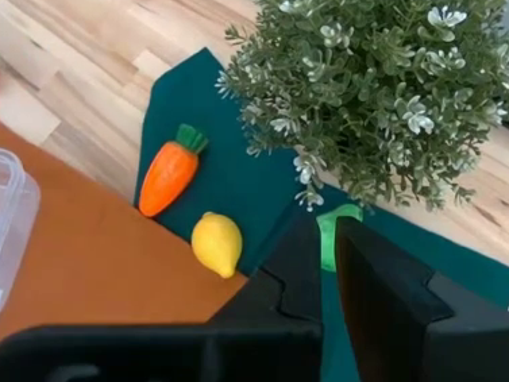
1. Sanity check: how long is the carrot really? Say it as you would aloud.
nine centimetres
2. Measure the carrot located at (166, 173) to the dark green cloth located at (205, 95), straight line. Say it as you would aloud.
ten centimetres
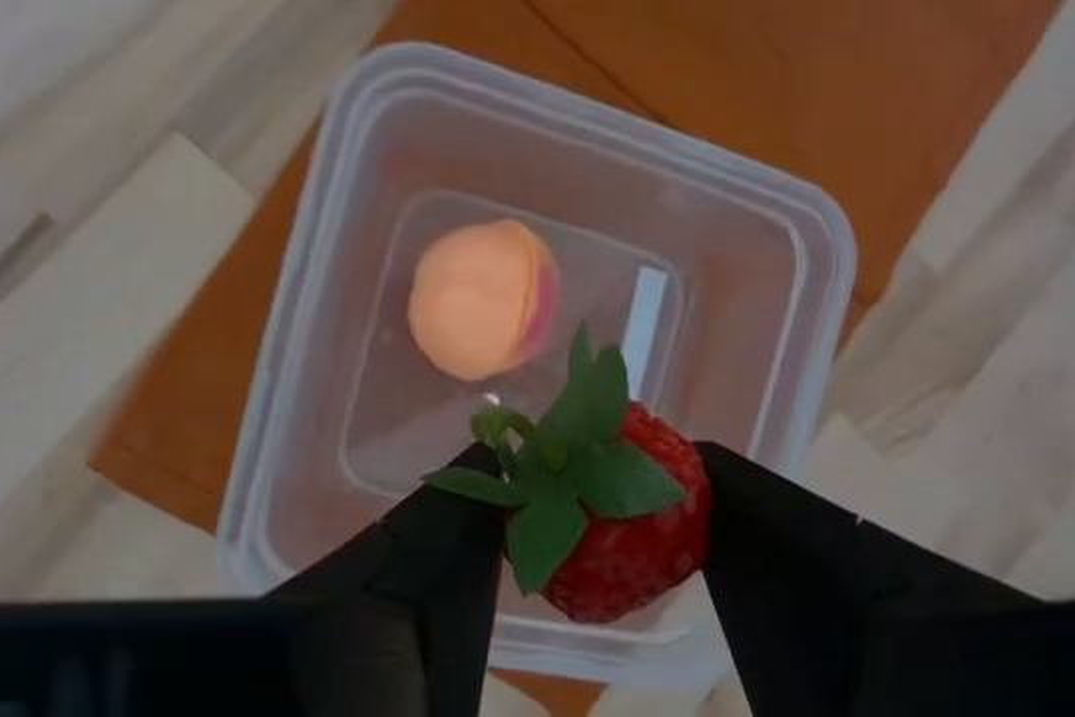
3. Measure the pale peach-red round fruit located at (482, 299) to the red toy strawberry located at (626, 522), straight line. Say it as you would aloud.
thirteen centimetres
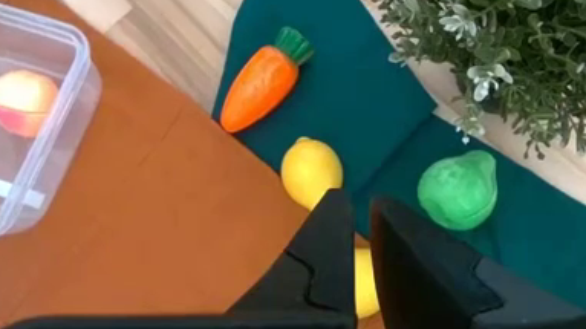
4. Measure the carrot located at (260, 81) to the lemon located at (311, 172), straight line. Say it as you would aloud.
eight centimetres
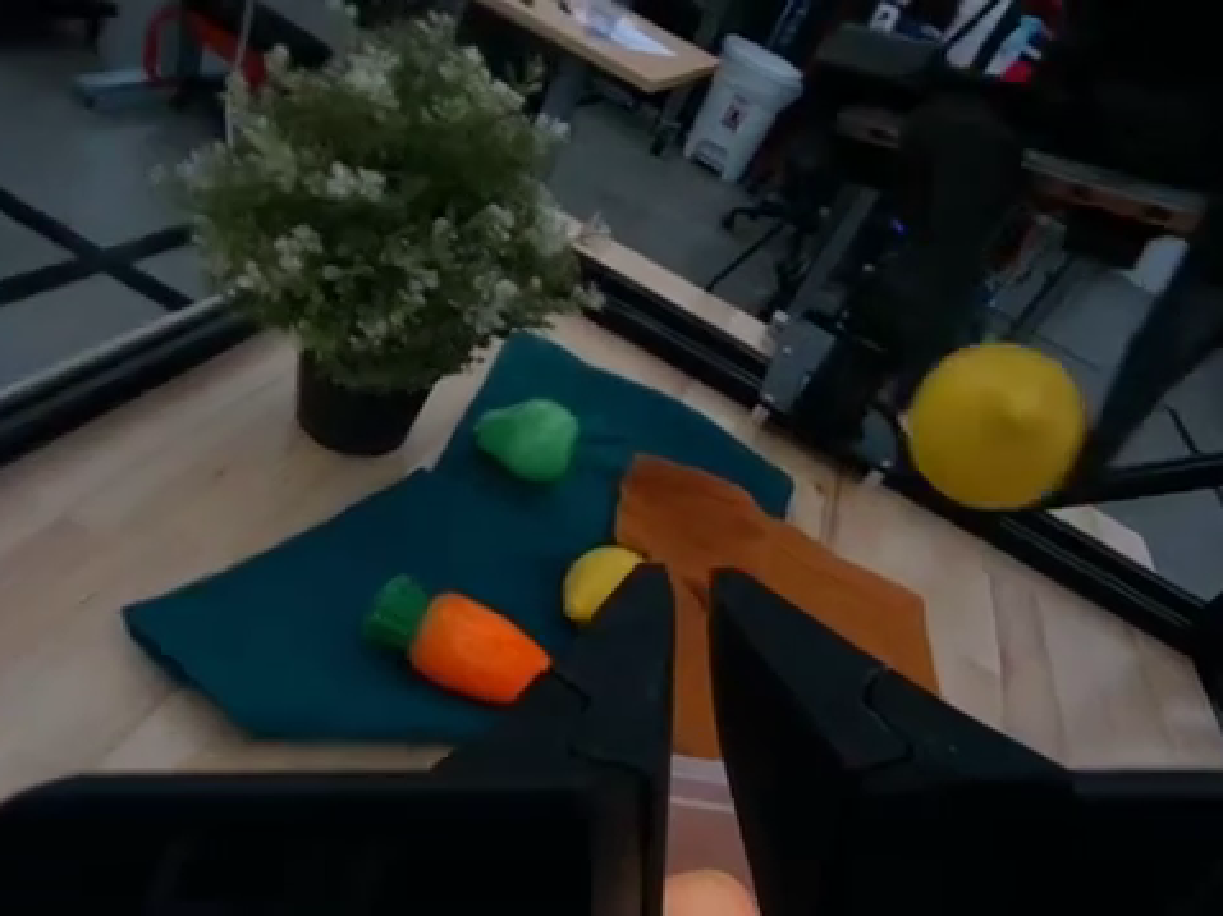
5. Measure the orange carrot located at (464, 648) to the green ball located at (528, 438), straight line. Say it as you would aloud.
sixteen centimetres
